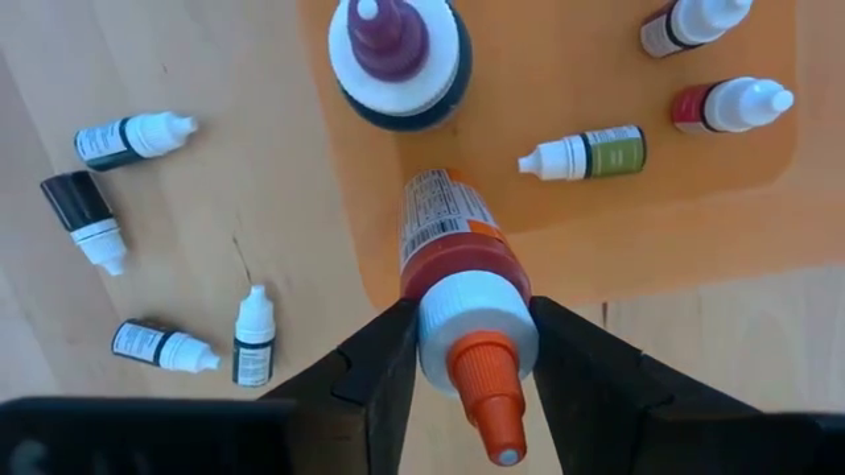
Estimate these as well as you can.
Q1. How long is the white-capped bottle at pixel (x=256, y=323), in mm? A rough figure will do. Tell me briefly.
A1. 48 mm or so.

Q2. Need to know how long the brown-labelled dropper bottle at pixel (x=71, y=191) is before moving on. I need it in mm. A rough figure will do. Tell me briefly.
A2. 48 mm.

